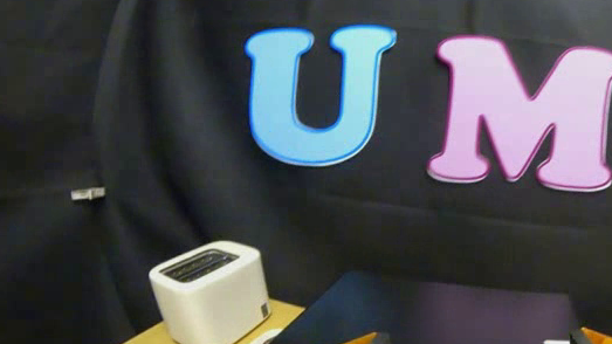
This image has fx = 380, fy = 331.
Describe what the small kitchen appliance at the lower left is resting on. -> The white toaster is on a light wooden surface.
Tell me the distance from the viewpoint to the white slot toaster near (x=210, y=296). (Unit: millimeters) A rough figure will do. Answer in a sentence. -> It's about 578 mm away.
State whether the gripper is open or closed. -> It looks open.
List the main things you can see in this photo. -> A blue letter U, a pink letter M, a black cloth backdrop, a white toaster, a wooden surface and a dark flat panel are in view, along with some orange parts at the bottom edge.
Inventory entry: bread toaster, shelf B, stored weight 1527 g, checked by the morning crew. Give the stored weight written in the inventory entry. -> 1527 g
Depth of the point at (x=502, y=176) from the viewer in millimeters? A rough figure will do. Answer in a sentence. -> It's roughly 647 mm from the lens.
